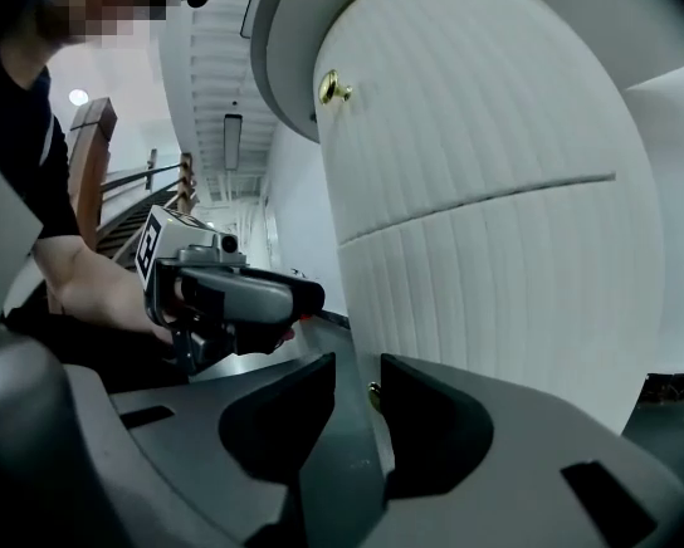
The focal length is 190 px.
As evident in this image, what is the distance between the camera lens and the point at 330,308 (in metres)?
1.560

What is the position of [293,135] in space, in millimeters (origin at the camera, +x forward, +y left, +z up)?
(1691, 531, 1447)

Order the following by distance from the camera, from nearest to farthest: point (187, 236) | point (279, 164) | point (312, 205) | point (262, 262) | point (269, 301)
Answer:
point (269, 301) → point (187, 236) → point (312, 205) → point (279, 164) → point (262, 262)

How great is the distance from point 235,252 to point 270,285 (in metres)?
0.110

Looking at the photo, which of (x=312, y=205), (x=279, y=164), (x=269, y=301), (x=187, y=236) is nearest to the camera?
(x=269, y=301)

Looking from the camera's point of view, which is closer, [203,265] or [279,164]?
[203,265]

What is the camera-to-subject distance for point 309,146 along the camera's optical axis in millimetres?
1396

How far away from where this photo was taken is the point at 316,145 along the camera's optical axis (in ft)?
4.247

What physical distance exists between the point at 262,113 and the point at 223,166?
57.77 inches

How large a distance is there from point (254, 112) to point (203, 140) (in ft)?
3.173

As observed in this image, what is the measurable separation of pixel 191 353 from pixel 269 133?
3340 mm

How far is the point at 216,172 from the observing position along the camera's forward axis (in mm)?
2898

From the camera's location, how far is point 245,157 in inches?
114.14

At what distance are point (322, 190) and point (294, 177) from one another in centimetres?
69.5

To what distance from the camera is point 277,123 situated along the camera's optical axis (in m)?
2.234

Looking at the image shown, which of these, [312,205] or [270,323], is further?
[312,205]

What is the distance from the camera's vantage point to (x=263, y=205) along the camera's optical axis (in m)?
3.654

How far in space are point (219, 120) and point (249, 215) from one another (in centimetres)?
298.0

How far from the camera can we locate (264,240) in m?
3.947

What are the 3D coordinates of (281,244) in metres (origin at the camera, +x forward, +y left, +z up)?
(2.717, 0.900, 0.429)

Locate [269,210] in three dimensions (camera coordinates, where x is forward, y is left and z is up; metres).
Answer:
(3.125, 1.274, 1.097)

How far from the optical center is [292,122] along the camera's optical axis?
0.290m
